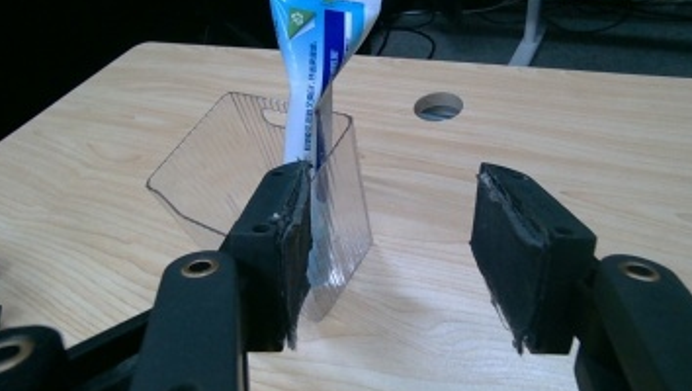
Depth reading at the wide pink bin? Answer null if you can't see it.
null
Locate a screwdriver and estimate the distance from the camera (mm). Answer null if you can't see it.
null
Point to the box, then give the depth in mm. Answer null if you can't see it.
(x=227, y=157), 317 mm
